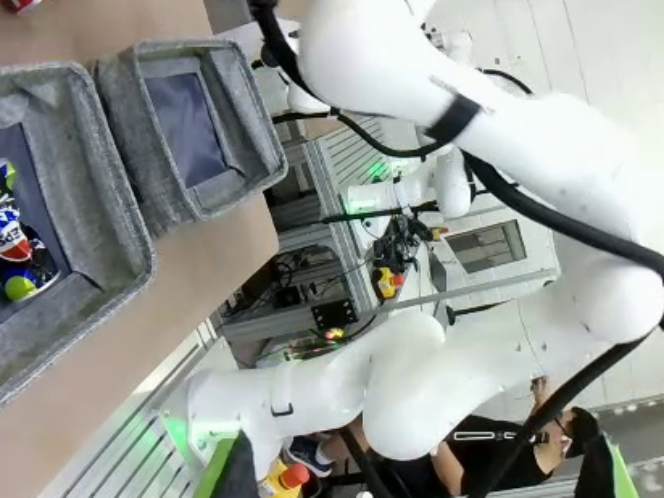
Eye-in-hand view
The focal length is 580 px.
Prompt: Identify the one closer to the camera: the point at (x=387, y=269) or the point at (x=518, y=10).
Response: The point at (x=387, y=269)

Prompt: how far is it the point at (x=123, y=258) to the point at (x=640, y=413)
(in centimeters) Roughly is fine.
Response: ~378 cm

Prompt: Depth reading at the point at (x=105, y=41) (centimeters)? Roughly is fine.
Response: ~65 cm

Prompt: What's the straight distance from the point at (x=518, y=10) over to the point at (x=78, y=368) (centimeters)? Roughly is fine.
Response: ~309 cm

